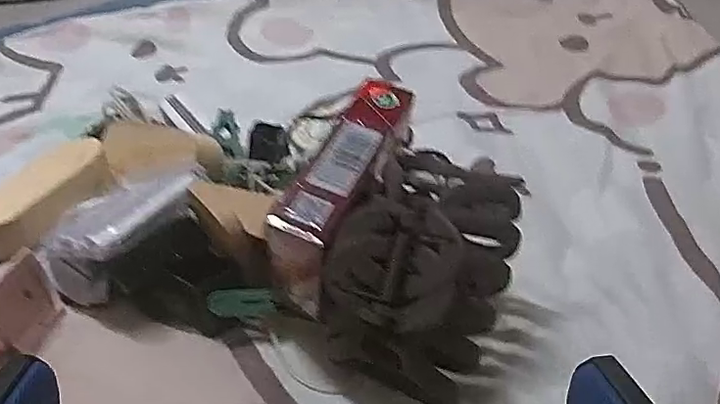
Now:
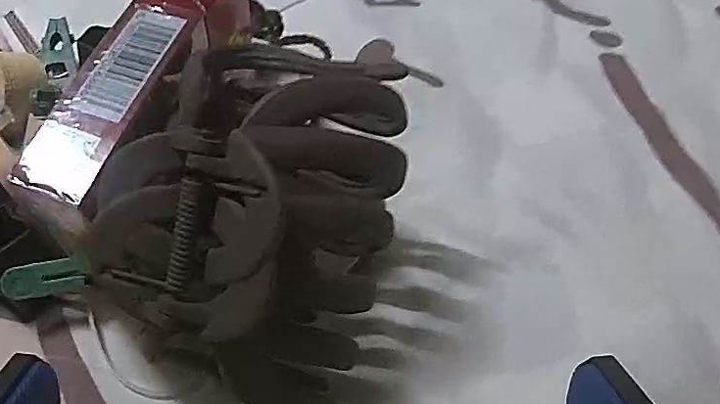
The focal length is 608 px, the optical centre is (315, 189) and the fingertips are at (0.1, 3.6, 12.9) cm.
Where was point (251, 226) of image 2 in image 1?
[440, 264]
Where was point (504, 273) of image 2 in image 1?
[571, 323]
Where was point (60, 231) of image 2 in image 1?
[282, 265]
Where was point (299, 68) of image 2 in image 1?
[456, 174]
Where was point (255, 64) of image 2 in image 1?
[428, 168]
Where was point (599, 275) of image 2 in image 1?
[634, 327]
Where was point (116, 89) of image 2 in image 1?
[338, 174]
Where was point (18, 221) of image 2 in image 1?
[221, 258]
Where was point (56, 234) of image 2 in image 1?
[270, 268]
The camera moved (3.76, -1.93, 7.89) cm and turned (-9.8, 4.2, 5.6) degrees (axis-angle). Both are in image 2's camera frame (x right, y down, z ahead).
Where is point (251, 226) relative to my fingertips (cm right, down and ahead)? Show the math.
Same point in image 1: (440, 264)
Lens distortion: small
With the camera's turn undone = (440, 264) rotated by (9.8, -4.2, -5.6) degrees = (395, 149)
Disparity in x = 395 - 251 = 144 px
Pixels from centre = 395 - 315 = 80 px
Depth = (focal length * move right - pixels from centre * move ahead) / disparity = (608 * 3.76 - 80 * 7.89) / 144 = (2286.08 - 631.2) / 144 = 1654.88 / 144 = 11.5 cm
Right of the camera = (x - centre x) * depth / focal length = (251 - 315) * 11.5 / 608 = -1.2 cm
Down from the camera = (y - centre y) * depth / focal length = (226 - 189) * 11.5 / 608 = 0.7 cm
Offset = (right, down, depth) - fingertips = (-1.2, 0.7, 11.5) - (0.1, 3.6, 12.9) = (-1.3, -2.9, -1.4) cm
Between the fingers? no
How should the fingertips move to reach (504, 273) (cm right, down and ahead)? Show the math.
Same point in image 1: (571, 323)
Lens distortion: too large to triangulate
Estimated depth ≈ 16.5 cm
Right of the camera ≈ 5.3 cm
Down from the camera ≈ 2.4 cm
Offset = (right, down, depth) - fingertips = (5.3, 2.4, 16.5) - (0.1, 3.6, 12.9) = (5.2, -1.2, 3.6) cm
Between the fingers? no
